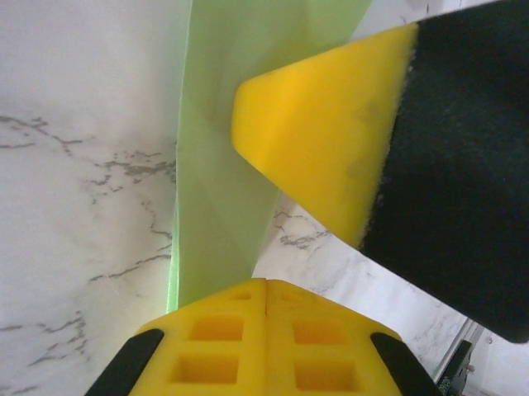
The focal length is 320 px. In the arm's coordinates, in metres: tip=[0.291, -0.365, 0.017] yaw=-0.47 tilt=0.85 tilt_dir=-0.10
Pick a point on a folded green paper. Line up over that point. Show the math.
Folded green paper: at (219, 165)
Going straight down, the gripper lands at: (254, 290)
Gap right in the image ≈ -0.012 m
Gap up in the image ≈ 0.040 m
Image right, in the arm's axes = (cos(yaw), sin(yaw)) = (cos(-0.47), sin(-0.47)) = (0.892, -0.453)
Image up, in the arm's axes = (-sin(yaw), cos(yaw)) = (0.453, 0.892)
Move = gap right × image right + gap up × image up = -0.012 × (0.892, -0.453) + 0.040 × (0.453, 0.892) = (0.007, 0.041) m
Target = tip + move = (0.291, -0.365) + (0.007, 0.041) = (0.298, -0.324) m
Length of the move = √(0.007² + 0.041²) = 0.042 m
Lined up already (within 0.02 m)? 0.042 ≥ 0.02, so no
